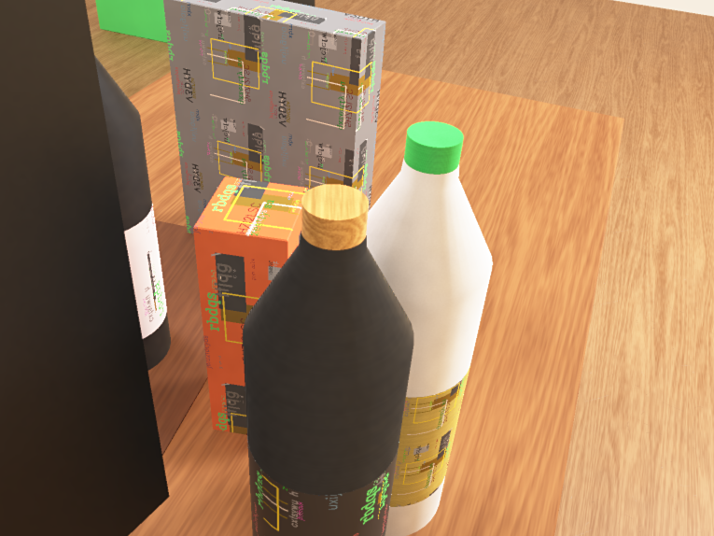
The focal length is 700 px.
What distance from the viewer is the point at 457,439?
1.984 ft

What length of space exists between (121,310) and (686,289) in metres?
1.999

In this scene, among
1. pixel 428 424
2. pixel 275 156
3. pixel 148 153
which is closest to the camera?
pixel 428 424

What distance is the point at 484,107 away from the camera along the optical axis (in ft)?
3.773

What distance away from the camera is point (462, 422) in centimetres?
62.0

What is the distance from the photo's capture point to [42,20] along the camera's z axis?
0.814ft

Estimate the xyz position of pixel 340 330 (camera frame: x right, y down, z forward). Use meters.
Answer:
(-0.008, 0.028, 0.322)

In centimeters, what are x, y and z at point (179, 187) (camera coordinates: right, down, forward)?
(-22.7, -10.4, 90.0)

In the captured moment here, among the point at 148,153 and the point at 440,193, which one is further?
the point at 148,153

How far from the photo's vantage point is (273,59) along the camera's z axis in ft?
2.113

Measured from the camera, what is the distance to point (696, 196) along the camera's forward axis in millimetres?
2465

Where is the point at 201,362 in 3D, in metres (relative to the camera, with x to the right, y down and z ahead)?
(-0.145, 0.088, 0.655)

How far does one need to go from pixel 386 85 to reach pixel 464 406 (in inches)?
28.13

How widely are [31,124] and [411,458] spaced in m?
0.318

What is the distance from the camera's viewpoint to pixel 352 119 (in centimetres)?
64.5

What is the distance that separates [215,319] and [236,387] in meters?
0.070

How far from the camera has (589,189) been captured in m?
0.960

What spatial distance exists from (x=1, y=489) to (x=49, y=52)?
0.197 metres

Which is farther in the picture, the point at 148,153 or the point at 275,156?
the point at 148,153

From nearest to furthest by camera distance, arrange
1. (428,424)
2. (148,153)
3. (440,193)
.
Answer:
1. (440,193)
2. (428,424)
3. (148,153)

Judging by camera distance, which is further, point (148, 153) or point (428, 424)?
point (148, 153)

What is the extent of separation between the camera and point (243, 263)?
0.482m

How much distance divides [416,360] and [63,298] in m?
0.199
